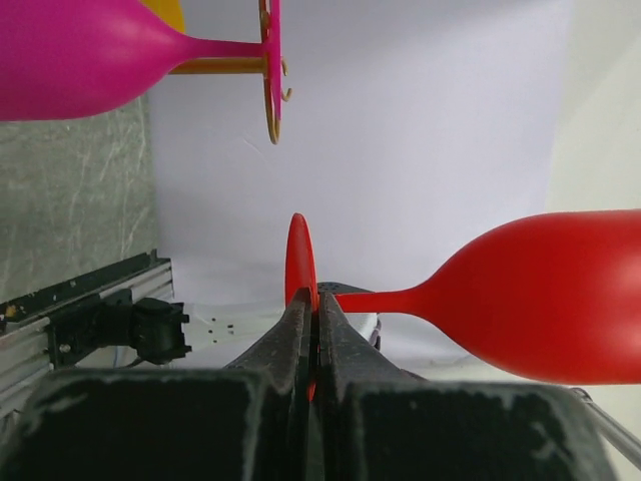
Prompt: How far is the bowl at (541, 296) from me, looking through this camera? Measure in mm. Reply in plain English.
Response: Measured from the camera, the bowl at (541, 296) is 150 millimeters away.

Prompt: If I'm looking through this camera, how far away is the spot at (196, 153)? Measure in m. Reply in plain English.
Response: From where the picture was taken, the spot at (196, 153) is about 0.841 meters away.

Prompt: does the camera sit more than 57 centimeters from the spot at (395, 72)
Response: Yes

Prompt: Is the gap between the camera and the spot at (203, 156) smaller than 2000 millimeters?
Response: Yes

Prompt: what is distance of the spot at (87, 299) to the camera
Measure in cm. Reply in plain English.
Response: In camera coordinates, the spot at (87, 299) has a depth of 59.1 centimeters.

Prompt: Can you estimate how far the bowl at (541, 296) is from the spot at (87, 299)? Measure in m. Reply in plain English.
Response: The Euclidean distance from the spot at (87, 299) to the bowl at (541, 296) measures 0.626 meters.

